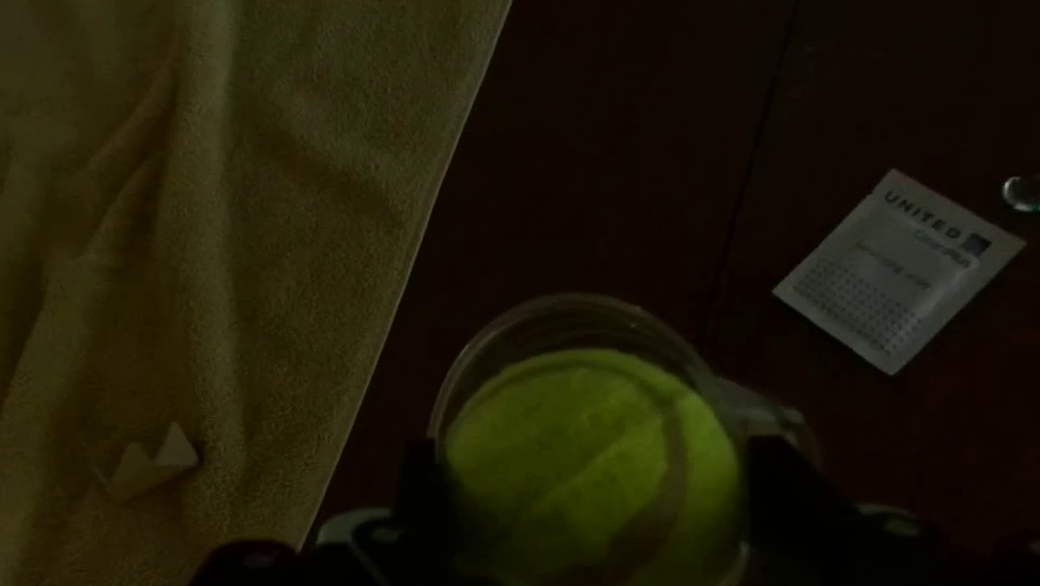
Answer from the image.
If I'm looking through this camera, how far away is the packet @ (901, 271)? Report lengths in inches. 13.6
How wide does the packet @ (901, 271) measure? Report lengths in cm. 8.0
